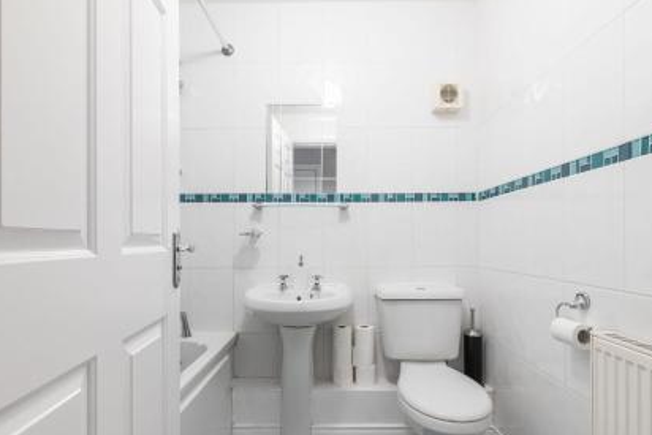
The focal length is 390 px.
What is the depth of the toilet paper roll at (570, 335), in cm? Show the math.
Edge pixels: (550, 325), (590, 338)
Physical size ≈ 12.2 cm
Size in the image = √((590 − 550)² + (338 − 325)²) = 42 px
Distance = focal length × physical size ÷ size in the image = 390 × 12.2 ÷ 42 = 113.3 cm
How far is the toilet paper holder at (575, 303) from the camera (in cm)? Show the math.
Edge pixels: (554, 307), (591, 301)
Physical size ≈ 11.3 cm
Size in the image = √((591 − 554)² + (307 − 301)²) = 37 px
Distance = focal length × physical size ÷ size in the image = 390 × 11.3 ÷ 37 = 119.1 cm
